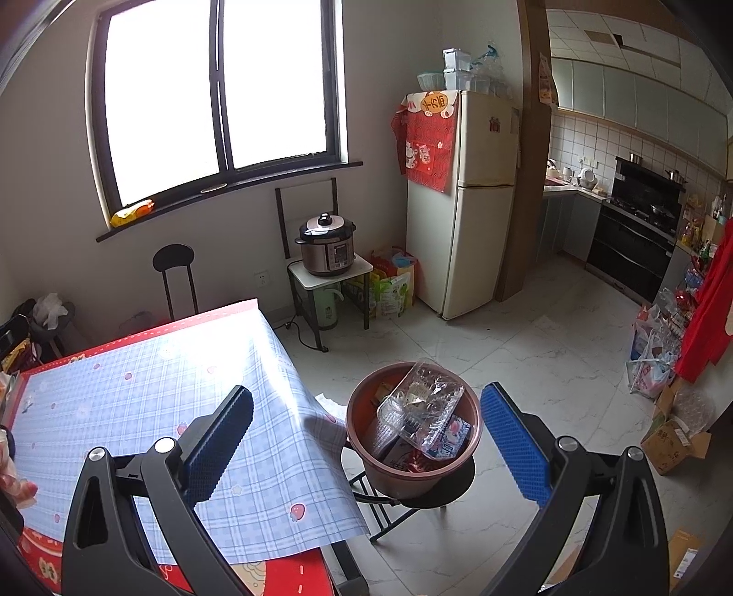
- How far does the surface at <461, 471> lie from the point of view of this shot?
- 0.61 metres.
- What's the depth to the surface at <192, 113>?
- 1.04 metres.
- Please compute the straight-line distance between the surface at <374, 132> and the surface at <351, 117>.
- 0.18 metres.
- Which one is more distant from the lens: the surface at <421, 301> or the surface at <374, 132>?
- The surface at <421, 301>.
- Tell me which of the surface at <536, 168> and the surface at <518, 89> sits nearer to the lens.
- The surface at <518, 89>.
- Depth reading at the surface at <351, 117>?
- 1.38 metres.
